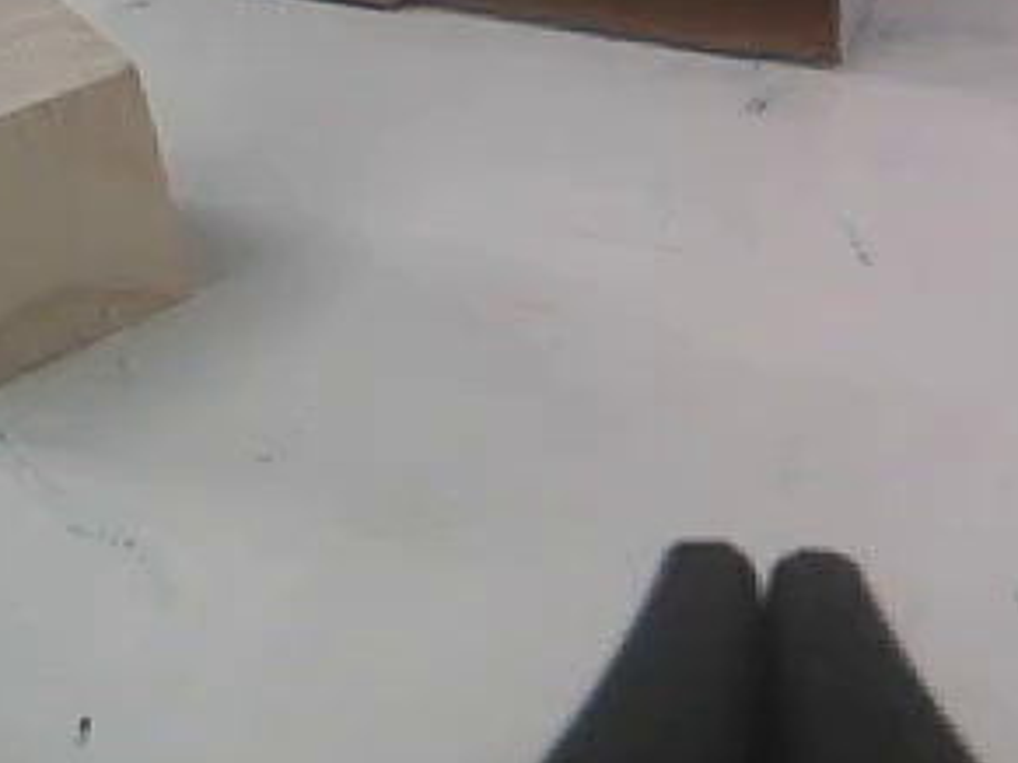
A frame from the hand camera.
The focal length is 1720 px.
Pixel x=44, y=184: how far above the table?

approximately 4.3 cm

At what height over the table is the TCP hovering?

approximately 15.6 cm

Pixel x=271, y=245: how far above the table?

approximately 0.0 cm

